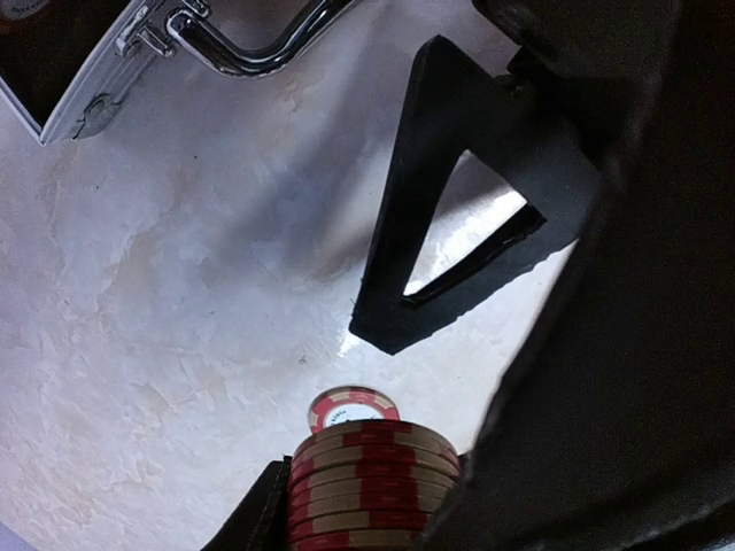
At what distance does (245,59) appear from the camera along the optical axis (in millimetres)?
103

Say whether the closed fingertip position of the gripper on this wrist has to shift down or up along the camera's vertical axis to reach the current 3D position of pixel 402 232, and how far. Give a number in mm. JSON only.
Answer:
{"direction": "up", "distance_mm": 61}

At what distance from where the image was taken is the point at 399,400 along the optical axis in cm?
16.7

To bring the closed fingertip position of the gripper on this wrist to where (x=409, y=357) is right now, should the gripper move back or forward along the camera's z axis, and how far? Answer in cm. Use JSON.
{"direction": "forward", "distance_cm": 6.5}

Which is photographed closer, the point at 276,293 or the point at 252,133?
the point at 252,133

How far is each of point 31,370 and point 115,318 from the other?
0.09m

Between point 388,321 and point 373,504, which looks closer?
point 373,504

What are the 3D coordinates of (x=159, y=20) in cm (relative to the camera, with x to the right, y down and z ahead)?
(-5.7, -7.0, 8.5)

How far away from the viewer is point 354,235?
0.456 ft

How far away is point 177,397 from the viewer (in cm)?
16.8

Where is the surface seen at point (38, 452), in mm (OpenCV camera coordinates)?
(-227, 122, 195)

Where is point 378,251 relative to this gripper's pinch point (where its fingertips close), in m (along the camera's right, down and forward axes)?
(0.001, -0.057, 0.005)

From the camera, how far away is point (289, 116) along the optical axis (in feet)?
0.40

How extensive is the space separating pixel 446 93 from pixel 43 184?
15.9 cm

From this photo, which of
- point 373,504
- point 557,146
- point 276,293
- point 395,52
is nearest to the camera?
point 373,504

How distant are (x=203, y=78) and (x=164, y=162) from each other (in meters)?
0.03

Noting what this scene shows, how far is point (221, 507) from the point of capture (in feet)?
0.66

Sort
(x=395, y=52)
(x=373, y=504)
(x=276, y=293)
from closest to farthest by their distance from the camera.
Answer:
(x=373, y=504)
(x=395, y=52)
(x=276, y=293)

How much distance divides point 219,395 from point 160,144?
10.8 cm

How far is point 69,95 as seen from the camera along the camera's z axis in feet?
0.28

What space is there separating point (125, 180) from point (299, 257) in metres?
0.07

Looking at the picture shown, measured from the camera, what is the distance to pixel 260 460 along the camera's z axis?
0.602 ft

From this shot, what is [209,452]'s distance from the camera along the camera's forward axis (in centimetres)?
18.3

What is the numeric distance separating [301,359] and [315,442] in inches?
3.25

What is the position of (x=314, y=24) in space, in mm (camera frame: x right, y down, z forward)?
(-16, -74, 103)

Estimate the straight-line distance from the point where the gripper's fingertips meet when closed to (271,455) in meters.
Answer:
0.11

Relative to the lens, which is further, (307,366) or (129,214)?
(307,366)
